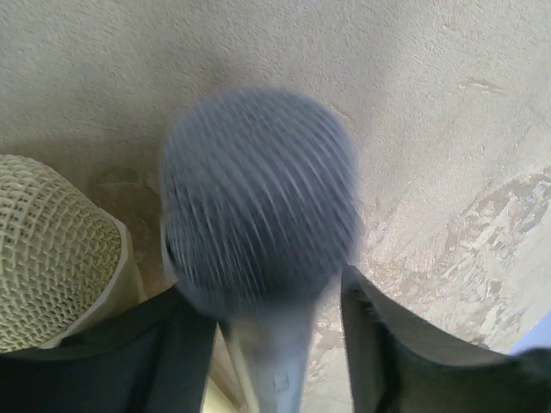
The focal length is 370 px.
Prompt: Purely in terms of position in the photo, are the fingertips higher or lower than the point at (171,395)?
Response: higher

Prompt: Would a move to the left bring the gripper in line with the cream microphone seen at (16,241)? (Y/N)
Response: Y

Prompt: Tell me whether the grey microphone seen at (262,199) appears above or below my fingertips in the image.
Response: above

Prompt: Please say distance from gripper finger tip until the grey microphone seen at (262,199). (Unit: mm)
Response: 54 mm

